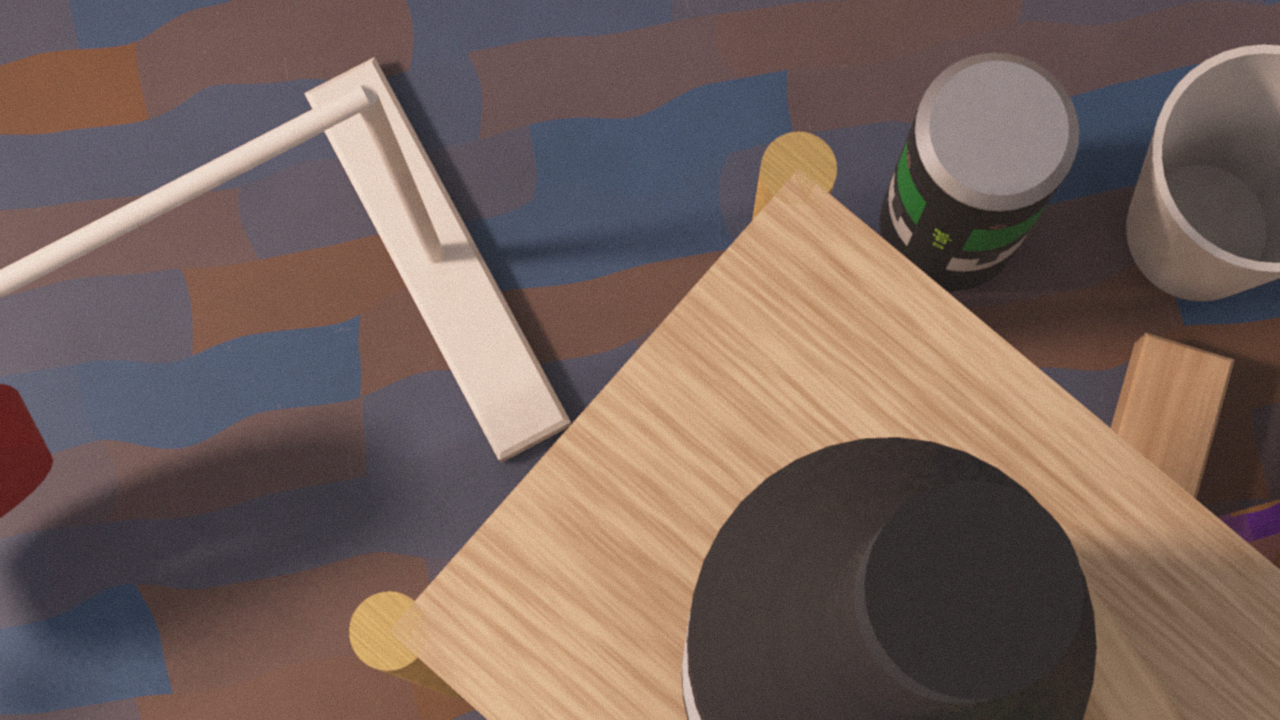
Input: If I'm looking through this camera, how far away is the can at column 978, row 167? Use centimetres. Number only.
Output: 73.8
Input: Please tell me the depth of pixel column 1021, row 206 as seen from the camera. Use centimetres. Number only.
Output: 74.0
Input: How far is the block at column 1172, row 406 located from the bottle at column 898, row 612? Use centimetres. Number only.
Output: 54.6
Input: Camera-to-pixel column 95, row 229 range? Use centimetres. Number only.
Output: 65.1
